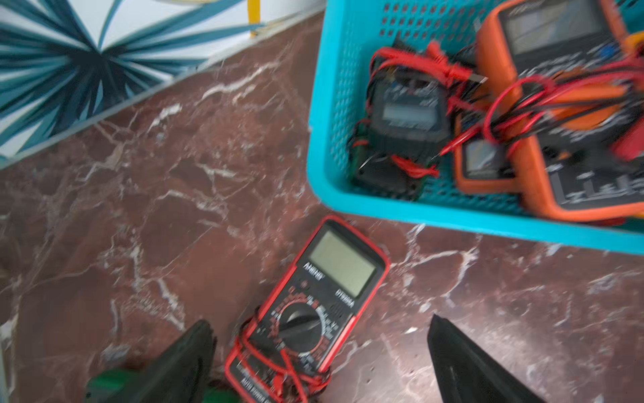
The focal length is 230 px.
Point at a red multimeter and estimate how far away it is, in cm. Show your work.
Pixel: (314, 307)
Edge pixels: (271, 293), (341, 346)
Size in the image = sqrt((341 - 271)**2 + (346 - 293)**2) = 88 px
True size ~ 8.5 cm
Distance from the camera = focal length * true size / size in the image = 230 * 8.5 / 88 = 22.2 cm
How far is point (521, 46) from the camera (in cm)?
18.1
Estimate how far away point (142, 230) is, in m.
0.294
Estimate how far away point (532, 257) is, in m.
0.252
